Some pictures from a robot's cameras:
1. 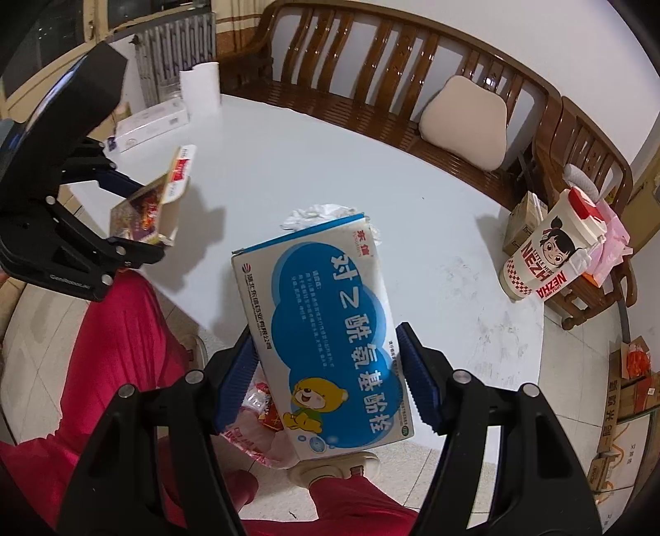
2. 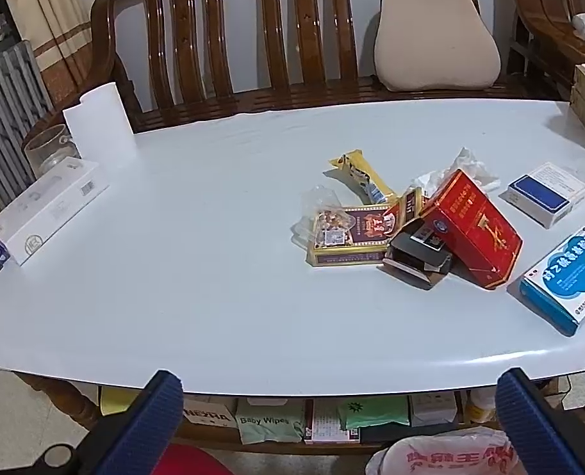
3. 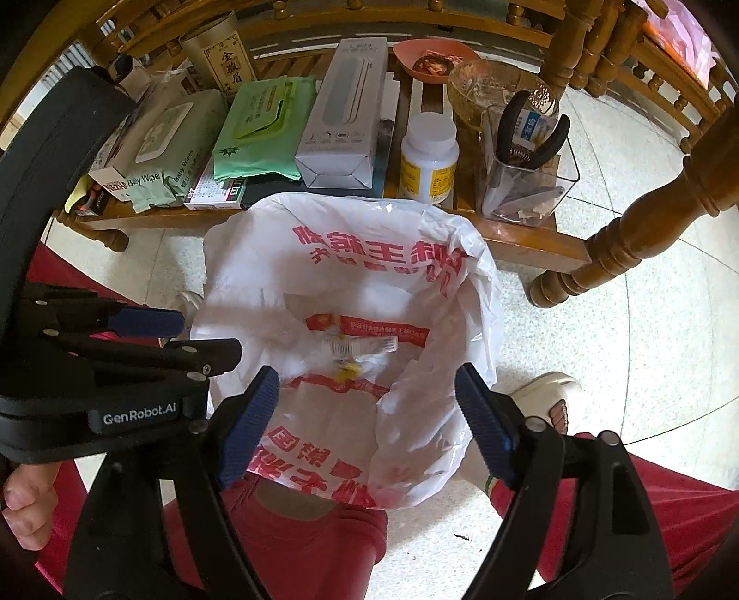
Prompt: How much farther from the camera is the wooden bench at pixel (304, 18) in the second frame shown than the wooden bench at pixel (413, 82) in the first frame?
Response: 29.6 centimetres.

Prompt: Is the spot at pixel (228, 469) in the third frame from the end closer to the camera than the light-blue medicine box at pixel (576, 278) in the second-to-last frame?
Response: No.

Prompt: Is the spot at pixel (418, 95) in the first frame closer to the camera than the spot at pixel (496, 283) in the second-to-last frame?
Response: No.

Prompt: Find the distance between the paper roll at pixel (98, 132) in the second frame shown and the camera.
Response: Roughly 54.5 centimetres.

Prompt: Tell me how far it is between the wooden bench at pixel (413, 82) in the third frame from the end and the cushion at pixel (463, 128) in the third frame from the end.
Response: Roughly 35.4 centimetres.

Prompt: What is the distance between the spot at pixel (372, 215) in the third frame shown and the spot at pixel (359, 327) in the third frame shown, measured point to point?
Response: Roughly 20.2 centimetres.

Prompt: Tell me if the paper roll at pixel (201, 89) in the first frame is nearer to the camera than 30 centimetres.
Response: No.

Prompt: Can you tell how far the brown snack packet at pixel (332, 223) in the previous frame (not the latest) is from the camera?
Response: Roughly 36.0 centimetres.

